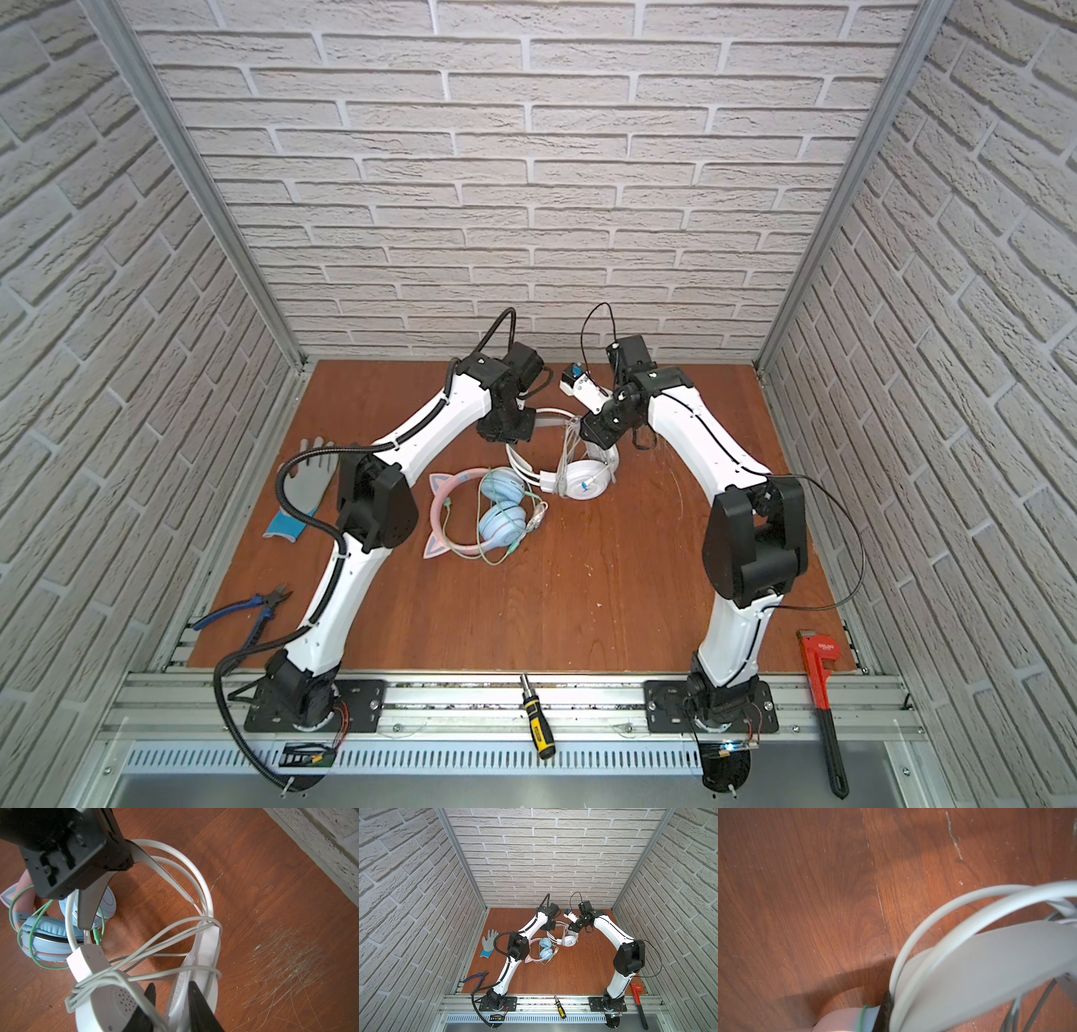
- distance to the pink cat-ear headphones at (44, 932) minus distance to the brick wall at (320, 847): -8.7 cm
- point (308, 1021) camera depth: 23.2 cm
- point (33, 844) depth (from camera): 8.2 cm
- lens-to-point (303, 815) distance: 25.9 cm
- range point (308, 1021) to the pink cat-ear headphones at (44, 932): 46.3 cm
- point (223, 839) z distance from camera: 26.7 cm
